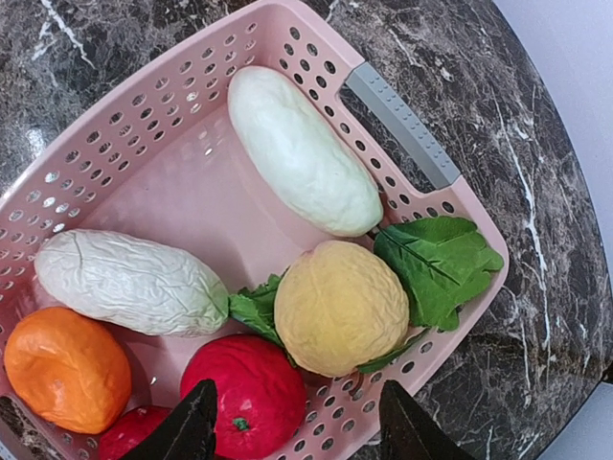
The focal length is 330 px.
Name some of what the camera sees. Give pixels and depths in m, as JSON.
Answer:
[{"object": "yellow ball", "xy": [340, 308], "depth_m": 0.150}, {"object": "grey handle", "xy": [402, 123], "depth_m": 0.156}, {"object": "orange", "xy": [65, 369], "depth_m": 0.135}]

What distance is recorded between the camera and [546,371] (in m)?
0.27

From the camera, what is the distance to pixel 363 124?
18.6cm

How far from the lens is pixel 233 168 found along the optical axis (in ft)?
0.72

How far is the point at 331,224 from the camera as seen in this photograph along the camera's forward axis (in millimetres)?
187

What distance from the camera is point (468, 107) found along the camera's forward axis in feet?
0.88

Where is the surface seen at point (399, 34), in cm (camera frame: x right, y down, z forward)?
(9.6, -18.5, 26.1)

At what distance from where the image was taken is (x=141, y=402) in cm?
19.0

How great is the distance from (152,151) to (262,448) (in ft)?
0.63

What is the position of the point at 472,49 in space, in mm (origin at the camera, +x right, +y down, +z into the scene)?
(187, -193, 280)

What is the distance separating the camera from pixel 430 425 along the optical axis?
66 mm

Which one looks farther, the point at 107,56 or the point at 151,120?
the point at 107,56

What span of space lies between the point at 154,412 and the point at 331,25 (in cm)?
32.1

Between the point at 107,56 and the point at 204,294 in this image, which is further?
the point at 107,56

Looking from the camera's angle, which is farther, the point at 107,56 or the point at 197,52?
the point at 107,56

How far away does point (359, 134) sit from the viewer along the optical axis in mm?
190

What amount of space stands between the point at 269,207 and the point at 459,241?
123 mm

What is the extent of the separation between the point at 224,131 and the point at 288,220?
0.08m
